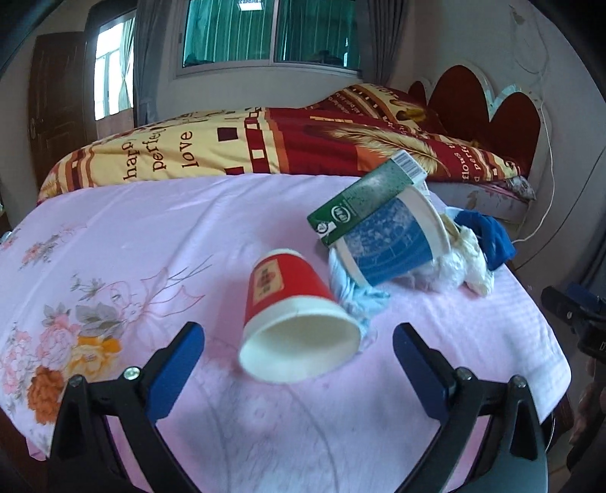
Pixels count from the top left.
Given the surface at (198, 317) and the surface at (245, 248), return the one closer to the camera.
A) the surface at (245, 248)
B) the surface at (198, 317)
B)
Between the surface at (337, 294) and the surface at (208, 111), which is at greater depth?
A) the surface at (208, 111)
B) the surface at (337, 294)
A)
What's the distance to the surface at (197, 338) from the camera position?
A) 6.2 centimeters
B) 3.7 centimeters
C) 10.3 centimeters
C)
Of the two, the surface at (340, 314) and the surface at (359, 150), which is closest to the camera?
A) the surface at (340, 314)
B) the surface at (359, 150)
A)
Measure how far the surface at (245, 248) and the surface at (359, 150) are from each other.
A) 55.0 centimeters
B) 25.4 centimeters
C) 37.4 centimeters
C)
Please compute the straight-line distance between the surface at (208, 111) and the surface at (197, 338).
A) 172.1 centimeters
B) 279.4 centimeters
A)
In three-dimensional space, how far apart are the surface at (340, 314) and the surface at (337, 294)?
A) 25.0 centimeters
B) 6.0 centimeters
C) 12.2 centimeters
B)
